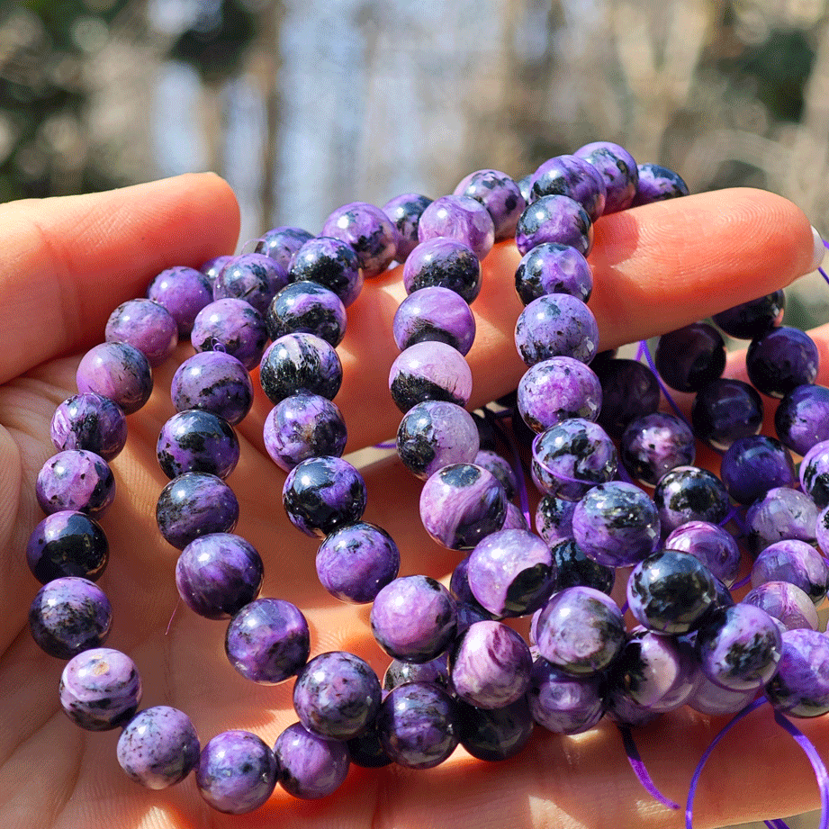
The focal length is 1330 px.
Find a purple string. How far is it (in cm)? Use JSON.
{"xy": [642, 769], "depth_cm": 15.3}
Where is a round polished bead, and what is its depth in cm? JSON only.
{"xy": [219, 575], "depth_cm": 15.4}
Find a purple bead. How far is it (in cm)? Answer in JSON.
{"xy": [511, 572], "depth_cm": 14.8}
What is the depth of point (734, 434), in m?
0.19
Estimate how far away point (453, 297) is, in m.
0.17
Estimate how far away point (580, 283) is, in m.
0.17
